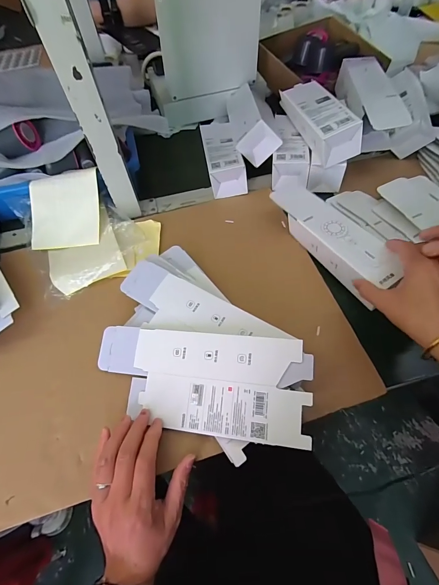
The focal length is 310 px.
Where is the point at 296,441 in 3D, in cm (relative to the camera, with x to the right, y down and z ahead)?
(8.5, 16.4, 33.7)

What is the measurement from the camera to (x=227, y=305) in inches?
16.77

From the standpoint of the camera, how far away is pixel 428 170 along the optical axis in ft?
1.991

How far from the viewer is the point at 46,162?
1.748ft

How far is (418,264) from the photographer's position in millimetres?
351

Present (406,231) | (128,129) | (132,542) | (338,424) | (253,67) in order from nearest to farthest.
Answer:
1. (132,542)
2. (406,231)
3. (128,129)
4. (253,67)
5. (338,424)

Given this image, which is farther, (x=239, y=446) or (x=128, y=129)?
(x=128, y=129)

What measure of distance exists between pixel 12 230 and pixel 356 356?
637 millimetres

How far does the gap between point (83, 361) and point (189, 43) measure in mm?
649

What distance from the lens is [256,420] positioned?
1.161ft

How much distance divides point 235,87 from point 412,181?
44.7 centimetres

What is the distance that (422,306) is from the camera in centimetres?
33.2

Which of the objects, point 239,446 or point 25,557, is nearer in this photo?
point 239,446

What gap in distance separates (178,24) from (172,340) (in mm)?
617

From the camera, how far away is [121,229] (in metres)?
0.513

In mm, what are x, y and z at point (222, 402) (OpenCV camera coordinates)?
(3, 133, 368)

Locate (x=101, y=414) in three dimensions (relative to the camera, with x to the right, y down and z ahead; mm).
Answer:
(-152, 158, 396)

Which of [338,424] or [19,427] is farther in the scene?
[338,424]

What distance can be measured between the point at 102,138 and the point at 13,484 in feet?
1.519

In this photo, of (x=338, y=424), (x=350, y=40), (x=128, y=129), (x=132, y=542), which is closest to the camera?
(x=132, y=542)

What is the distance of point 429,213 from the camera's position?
1.629 feet

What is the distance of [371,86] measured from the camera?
56.4 centimetres

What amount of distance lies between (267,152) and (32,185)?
0.421 meters
